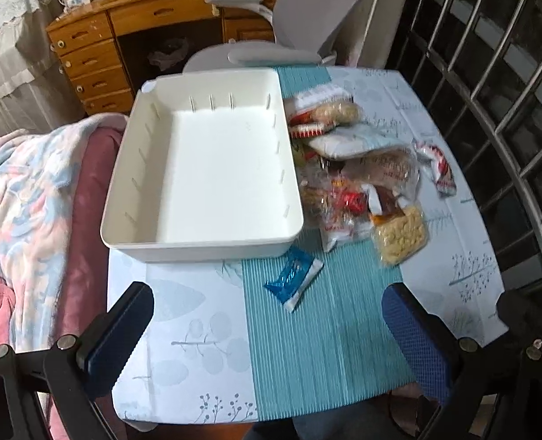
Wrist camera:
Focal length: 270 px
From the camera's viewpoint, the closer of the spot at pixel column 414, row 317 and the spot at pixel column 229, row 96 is the spot at pixel column 414, row 317.
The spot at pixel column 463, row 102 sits 55.1 cm from the camera.
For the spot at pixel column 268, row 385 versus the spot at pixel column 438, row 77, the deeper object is the spot at pixel column 438, row 77.
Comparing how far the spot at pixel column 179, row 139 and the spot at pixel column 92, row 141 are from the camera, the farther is the spot at pixel column 92, row 141.
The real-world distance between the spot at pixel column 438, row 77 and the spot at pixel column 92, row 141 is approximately 98.0 cm.
